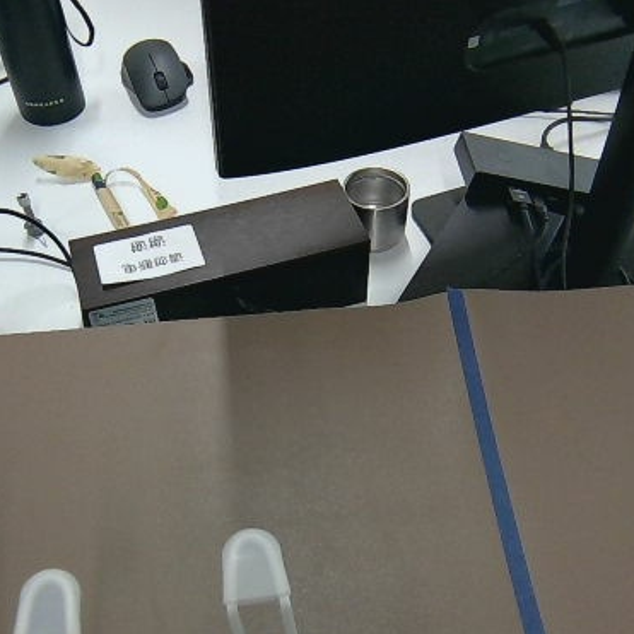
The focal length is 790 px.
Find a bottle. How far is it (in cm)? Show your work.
Position in the image: (29, 23)
Edge pixels: (6, 65), (69, 44)
Size in the image = sqrt((69 - 6)^2 + (65 - 44)^2) = 66 px
Physical size ≈ 6.7 cm
Distance = focal length * physical size / size in the image = 790 * 6.7 / 66 = 80.2 cm
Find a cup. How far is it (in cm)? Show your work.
Position in the image: (378, 192)
Edge pixels: (367, 167), (400, 240)
Size in the image = sqrt((400 - 367)^2 + (240 - 167)^2) = 80 px
Physical size ≈ 6.9 cm
Distance = focal length * physical size / size in the image = 790 * 6.9 / 80 = 68.1 cm
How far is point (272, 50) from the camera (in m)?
0.481
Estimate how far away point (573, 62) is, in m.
0.555
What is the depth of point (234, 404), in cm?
48.1
